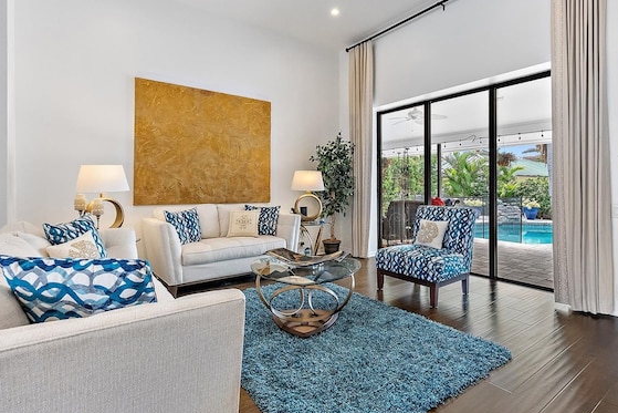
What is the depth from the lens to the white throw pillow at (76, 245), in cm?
228.7
